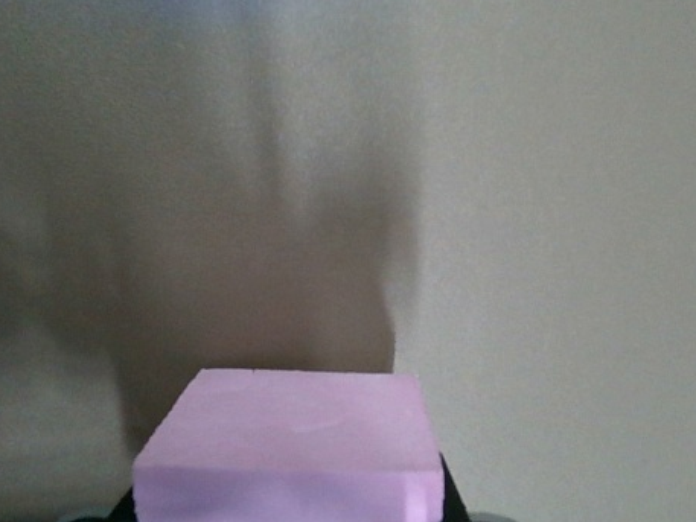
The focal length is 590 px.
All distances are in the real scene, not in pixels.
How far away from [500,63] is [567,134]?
0.099 ft

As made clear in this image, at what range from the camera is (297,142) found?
159mm

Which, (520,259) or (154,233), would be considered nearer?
(154,233)

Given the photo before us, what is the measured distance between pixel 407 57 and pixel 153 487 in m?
0.121

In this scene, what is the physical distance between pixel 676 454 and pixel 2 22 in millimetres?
259

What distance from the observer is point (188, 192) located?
15.8cm

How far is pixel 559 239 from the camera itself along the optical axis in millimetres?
185

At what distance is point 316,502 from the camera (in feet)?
0.380

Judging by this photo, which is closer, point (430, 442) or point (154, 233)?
point (430, 442)

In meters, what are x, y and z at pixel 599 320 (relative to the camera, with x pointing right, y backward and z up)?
(0.084, -0.197, -0.020)

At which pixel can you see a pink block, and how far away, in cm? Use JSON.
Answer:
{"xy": [287, 501], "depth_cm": 11.6}

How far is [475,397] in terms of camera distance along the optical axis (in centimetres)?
19.7

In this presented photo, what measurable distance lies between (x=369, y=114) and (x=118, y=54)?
0.214ft

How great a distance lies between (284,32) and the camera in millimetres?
150

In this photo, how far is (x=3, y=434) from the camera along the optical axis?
168mm

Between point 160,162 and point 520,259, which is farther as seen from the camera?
point 520,259

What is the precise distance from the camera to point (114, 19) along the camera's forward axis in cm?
14.1

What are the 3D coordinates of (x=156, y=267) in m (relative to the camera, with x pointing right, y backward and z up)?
(-0.053, -0.162, -0.002)
